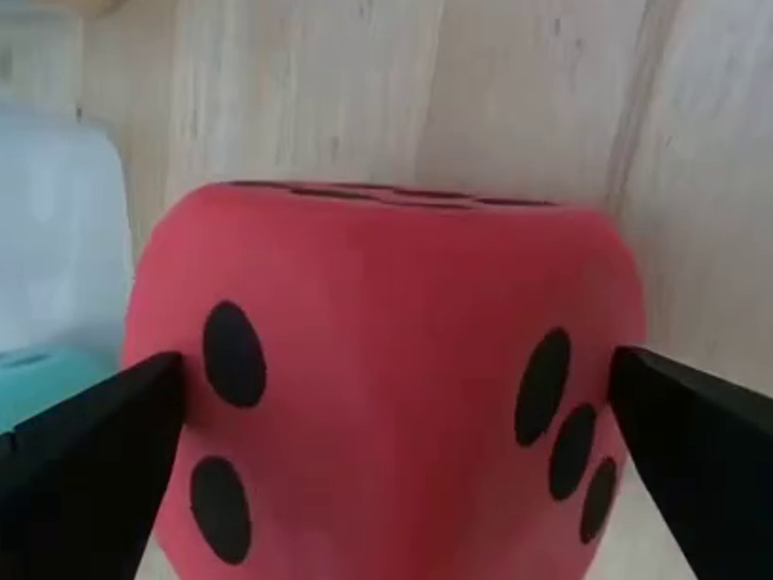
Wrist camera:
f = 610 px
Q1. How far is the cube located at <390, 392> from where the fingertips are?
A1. 2.9 centimeters.

